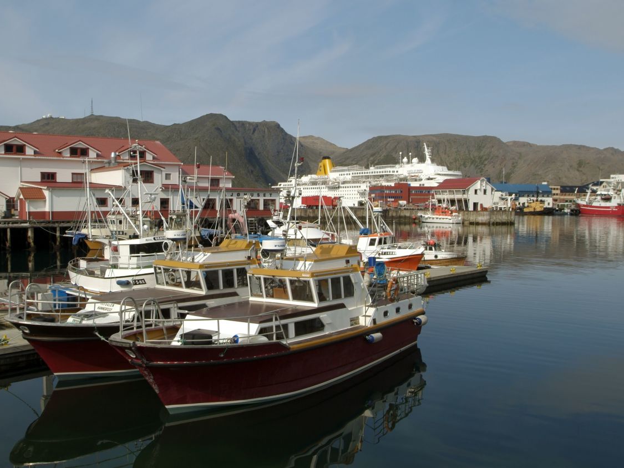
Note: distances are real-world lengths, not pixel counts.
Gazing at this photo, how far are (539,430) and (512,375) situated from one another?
333 centimetres

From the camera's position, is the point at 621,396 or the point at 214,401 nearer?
the point at 214,401

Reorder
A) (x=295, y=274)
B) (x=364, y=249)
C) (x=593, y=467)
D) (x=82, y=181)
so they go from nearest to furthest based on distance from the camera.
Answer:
(x=593, y=467), (x=295, y=274), (x=364, y=249), (x=82, y=181)

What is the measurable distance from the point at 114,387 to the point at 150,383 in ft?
9.86

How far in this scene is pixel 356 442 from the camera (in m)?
11.5

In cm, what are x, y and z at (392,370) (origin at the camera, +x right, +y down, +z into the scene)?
(233, 394, 1569)

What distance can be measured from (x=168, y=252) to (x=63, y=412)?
684 centimetres

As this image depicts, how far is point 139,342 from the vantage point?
34.6 feet

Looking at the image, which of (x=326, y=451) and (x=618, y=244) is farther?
(x=618, y=244)

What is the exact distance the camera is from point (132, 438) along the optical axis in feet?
37.1

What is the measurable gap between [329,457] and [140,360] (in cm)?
431

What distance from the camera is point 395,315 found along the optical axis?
15824mm

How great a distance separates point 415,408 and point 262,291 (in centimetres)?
468

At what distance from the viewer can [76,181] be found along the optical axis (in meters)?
50.6

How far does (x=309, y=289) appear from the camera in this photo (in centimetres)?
1307

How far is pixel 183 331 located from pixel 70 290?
23.0 feet

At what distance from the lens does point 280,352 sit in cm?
1160

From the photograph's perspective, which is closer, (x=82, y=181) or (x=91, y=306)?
(x=91, y=306)

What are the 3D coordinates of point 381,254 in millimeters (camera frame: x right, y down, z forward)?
(4170, 1264, 32759)

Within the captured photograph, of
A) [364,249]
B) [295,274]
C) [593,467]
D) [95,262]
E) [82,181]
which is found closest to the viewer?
[593,467]

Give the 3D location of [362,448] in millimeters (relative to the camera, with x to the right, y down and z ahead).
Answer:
(1045, 4467, 11270)

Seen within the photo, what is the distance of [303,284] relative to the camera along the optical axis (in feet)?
43.1

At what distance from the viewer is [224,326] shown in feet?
39.2
